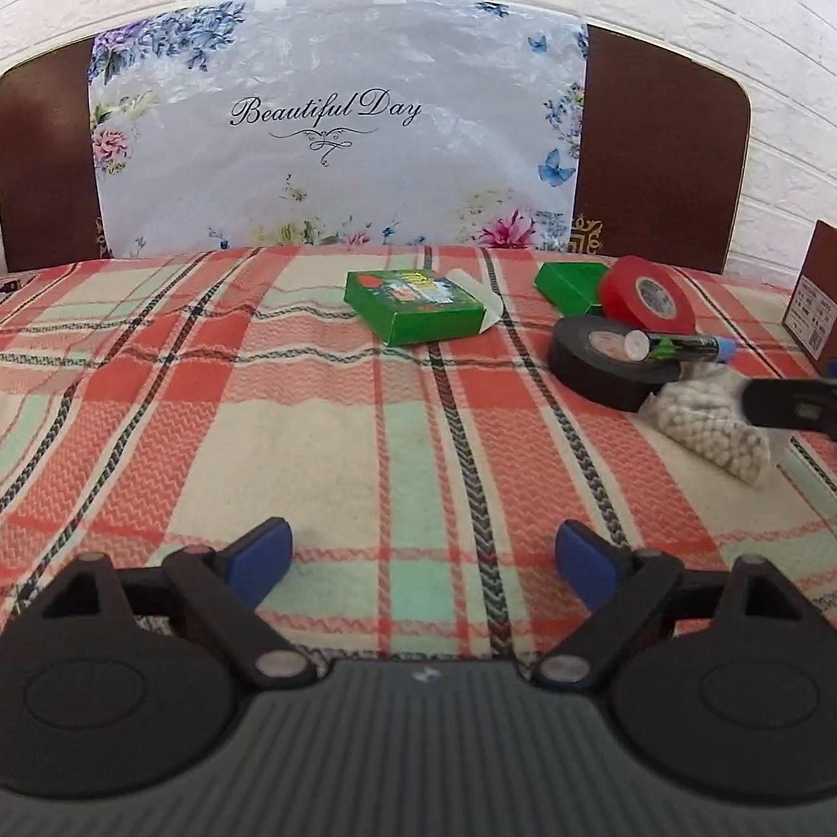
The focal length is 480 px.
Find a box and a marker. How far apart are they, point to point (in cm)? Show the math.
Box: pixel (408, 306), depth: about 23.6 cm
Marker: pixel (640, 344), depth: about 22.3 cm
Offset across the image: about 11.8 cm
Depth offset = 23.6 - 22.3 = 1.3 cm
Total distance = sqrt(offset across the image^2 + depth offset^2) = sqrt(11.8^2 + 1.3^2) = 11.9 cm
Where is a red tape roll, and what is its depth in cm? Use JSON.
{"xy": [637, 289], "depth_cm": 27.3}
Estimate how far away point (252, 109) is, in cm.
33.2
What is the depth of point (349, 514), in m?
0.154
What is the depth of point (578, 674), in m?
0.056
